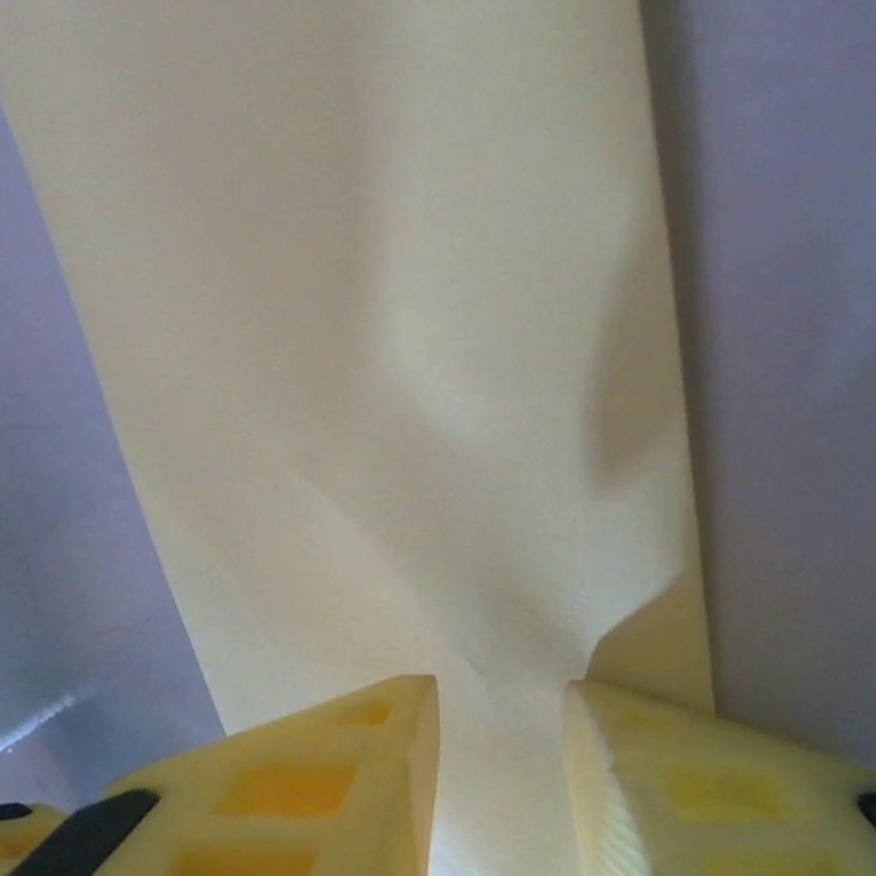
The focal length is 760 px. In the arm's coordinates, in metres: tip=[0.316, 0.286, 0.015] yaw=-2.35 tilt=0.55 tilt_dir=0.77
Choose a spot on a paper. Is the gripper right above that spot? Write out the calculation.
Paper: pixel (390, 327)
Spot straight below the gripper: (522, 699)
Error right in the picture: about -0.015 m
Error up in the picture: about 0.047 m
Picture right, in the arm's axes = (cos(yaw), sin(yaw)) = (cos(-2.35), sin(-2.35)) = (-0.703, -0.711)
Picture up, in the arm's axes = (-sin(yaw), cos(yaw)) = (0.711, -0.703)
Move = error right * picture right + error up * picture up = -0.015 * (-0.703, -0.711) + 0.047 * (0.711, -0.703) = (0.044, -0.022) m
Goal = tip + move = (0.316, 0.286) + (0.044, -0.022) = (0.360, 0.264) m
Length of the move = sqrt(0.044^2 + (-0.022)^2) = 0.049 m
Lined up (within 0.02 m)? 0.049 >= 0.02, so no
